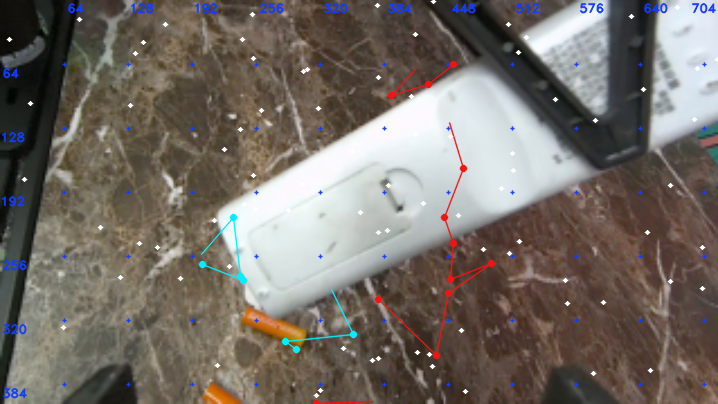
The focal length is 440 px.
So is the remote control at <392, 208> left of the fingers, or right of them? right
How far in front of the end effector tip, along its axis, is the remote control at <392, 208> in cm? 6.6 cm
